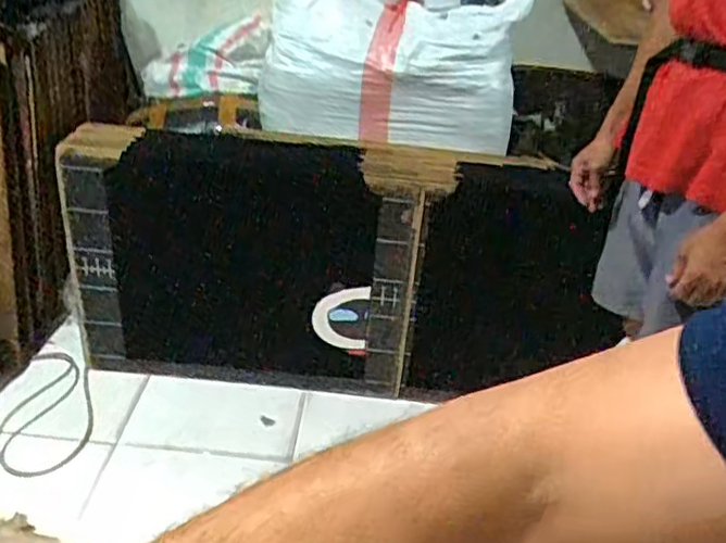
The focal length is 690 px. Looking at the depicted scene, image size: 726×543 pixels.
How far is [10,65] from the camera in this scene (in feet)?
4.901

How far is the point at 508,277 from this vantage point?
1.637 meters

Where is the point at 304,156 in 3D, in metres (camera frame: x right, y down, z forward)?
(-0.125, -0.246, 1.481)

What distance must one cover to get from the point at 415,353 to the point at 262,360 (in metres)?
0.386

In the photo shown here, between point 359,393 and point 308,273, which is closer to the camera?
point 308,273

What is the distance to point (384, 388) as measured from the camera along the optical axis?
176.2 centimetres

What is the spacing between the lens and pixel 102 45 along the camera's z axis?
1.819 meters

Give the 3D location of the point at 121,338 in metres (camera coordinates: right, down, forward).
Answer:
(-0.601, 0.166, 1.718)

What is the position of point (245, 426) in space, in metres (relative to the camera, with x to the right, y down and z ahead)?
(-0.276, 0.363, 1.621)

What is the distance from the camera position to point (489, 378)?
1739 millimetres

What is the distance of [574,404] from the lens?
0.245m

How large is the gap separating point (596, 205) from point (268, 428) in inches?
34.67

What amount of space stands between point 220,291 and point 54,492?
1.831 ft

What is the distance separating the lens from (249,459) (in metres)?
1.554

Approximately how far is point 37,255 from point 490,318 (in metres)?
1.153

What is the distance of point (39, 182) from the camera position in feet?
5.623

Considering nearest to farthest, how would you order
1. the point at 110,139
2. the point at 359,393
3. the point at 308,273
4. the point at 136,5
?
the point at 110,139 < the point at 308,273 < the point at 359,393 < the point at 136,5

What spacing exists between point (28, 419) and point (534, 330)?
120.4 centimetres

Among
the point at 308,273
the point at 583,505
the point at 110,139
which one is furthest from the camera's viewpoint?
the point at 308,273

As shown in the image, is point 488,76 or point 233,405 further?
point 233,405

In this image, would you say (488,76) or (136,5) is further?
(136,5)

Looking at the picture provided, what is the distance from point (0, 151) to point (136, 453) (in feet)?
2.471

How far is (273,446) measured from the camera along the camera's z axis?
1.582 meters
